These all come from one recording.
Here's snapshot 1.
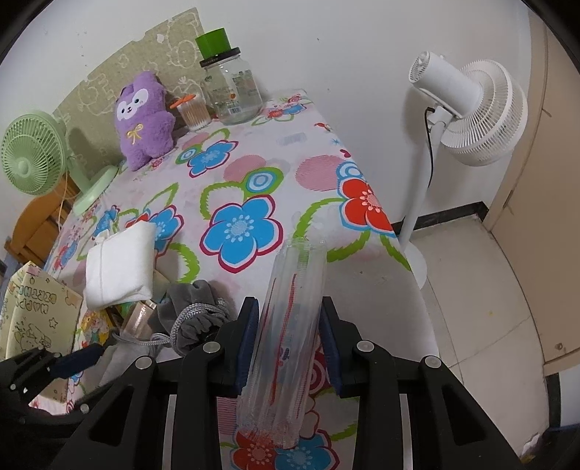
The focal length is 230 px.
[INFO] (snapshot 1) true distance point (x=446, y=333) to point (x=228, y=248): 913 millimetres
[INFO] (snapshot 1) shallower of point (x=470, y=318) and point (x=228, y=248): point (x=228, y=248)
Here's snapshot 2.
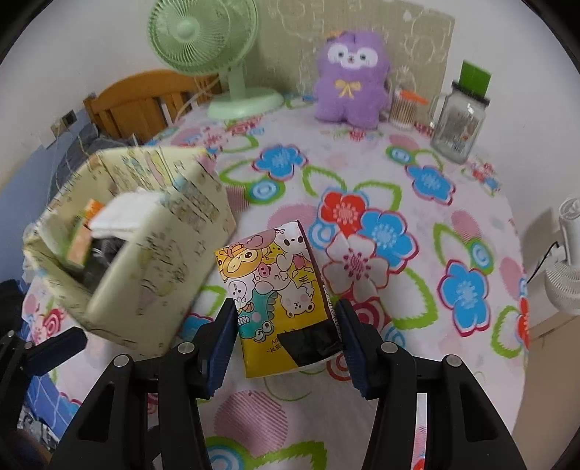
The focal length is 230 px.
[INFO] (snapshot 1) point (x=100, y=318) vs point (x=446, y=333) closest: point (x=100, y=318)
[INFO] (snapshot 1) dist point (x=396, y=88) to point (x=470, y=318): 893 millimetres
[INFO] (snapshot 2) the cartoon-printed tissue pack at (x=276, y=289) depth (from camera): 103 millimetres
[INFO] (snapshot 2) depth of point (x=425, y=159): 312 millimetres
